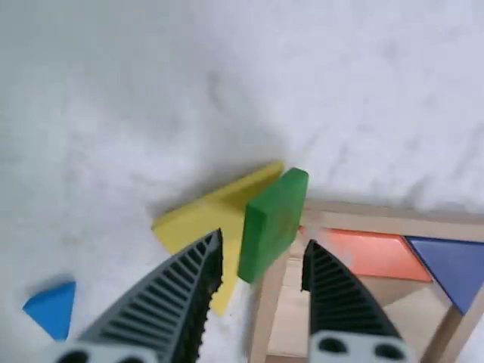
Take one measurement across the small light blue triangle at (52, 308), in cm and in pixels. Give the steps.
Physical size ≈ 2.7 cm
Edges: (24, 304), (71, 311)
Size in pixels = √((71 − 24)² + (311 − 304)²) = 48 px
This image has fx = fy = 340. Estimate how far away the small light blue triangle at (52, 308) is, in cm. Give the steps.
Depth = focal length × physical size / size in pixels = 340 × 2.7 / 48 = 19.1 cm
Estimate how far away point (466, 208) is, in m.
0.150
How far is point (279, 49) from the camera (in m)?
0.124
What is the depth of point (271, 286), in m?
0.175
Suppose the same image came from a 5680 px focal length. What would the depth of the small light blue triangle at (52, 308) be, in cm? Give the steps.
Depth = focal length × physical size / size in pixels = 5680 × 2.7 / 48 = 319.5 cm
